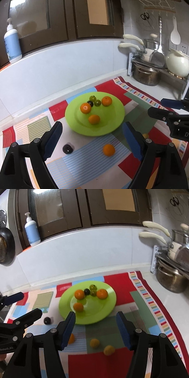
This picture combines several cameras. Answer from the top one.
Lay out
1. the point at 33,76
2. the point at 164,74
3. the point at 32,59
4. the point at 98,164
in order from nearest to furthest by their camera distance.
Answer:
the point at 98,164 < the point at 32,59 < the point at 33,76 < the point at 164,74

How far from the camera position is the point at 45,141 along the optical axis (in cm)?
6.5

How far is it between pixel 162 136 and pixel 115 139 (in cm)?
17.2

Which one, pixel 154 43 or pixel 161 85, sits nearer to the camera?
pixel 154 43

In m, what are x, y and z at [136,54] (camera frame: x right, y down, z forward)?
(0.282, -0.272, 0.508)

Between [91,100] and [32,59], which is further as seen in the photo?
[91,100]

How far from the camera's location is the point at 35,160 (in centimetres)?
4.1

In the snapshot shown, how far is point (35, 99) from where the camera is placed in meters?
0.31

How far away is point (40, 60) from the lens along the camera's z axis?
262 millimetres

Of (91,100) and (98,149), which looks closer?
(98,149)

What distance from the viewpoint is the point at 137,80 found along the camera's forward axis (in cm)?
51.6

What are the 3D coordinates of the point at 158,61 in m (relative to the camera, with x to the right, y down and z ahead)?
(0.351, -0.184, 0.369)

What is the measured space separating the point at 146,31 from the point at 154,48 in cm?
17.3

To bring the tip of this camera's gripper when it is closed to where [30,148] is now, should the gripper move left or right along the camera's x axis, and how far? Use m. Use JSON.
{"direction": "left", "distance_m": 0.053}

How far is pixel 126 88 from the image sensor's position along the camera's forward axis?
17.88 inches

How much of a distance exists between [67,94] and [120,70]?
36.2 cm

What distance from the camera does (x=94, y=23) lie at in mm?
369

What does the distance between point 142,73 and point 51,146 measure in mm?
529

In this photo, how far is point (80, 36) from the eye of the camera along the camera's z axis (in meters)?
0.36

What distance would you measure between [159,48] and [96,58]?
0.35m

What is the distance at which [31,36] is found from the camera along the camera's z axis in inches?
9.30

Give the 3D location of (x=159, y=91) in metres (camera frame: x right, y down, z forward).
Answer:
(0.377, -0.022, 0.419)

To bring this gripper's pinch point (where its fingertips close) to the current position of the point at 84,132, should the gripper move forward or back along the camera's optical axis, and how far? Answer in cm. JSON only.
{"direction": "forward", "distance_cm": 12.0}

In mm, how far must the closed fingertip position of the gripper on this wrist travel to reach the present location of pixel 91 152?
144

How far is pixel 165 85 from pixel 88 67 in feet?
1.72

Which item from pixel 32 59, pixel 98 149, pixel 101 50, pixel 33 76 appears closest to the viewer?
pixel 98 149

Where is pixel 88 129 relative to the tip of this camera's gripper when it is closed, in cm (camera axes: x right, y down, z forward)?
(-1.6, 6.7, 13.2)
